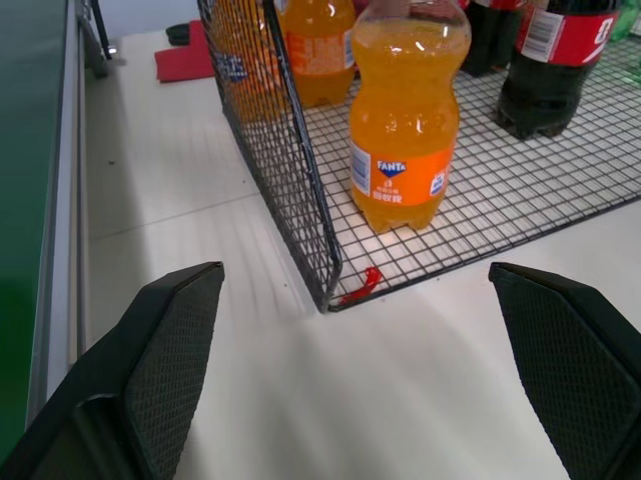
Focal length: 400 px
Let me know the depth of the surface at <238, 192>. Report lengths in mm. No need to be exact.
The depth is 297 mm.
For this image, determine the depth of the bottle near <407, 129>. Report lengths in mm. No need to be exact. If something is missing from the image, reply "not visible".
Estimated at 207 mm.
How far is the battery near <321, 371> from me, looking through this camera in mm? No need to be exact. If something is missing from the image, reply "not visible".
not visible
